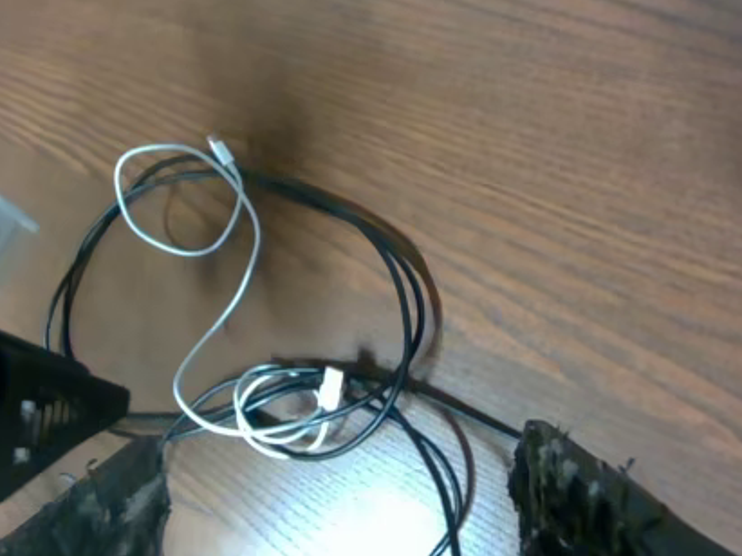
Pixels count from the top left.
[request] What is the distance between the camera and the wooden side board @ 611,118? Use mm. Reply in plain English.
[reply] Roughly 330 mm.
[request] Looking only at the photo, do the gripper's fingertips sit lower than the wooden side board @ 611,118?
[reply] Yes.
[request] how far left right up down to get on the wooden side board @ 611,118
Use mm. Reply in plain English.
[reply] The offset is 161 mm to the right and 15 mm up.
